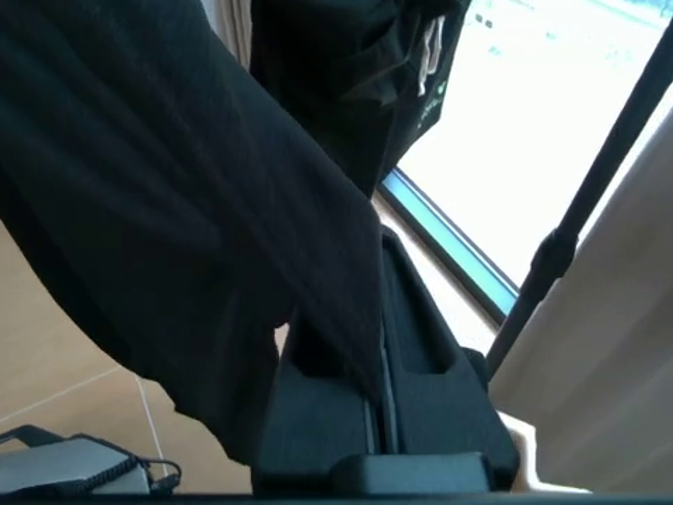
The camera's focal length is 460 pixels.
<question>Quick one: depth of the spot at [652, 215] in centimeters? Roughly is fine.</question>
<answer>62 cm</answer>
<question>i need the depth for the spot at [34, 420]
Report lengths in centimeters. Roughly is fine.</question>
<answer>112 cm</answer>
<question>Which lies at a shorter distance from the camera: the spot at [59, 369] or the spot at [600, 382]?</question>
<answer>The spot at [600, 382]</answer>
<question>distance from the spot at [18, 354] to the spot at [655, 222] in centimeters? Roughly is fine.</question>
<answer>150 cm</answer>
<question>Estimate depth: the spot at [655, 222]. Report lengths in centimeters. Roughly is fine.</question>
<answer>62 cm</answer>
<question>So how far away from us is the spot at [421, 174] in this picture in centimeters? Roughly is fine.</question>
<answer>167 cm</answer>
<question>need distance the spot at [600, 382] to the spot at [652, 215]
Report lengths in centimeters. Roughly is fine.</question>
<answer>36 cm</answer>
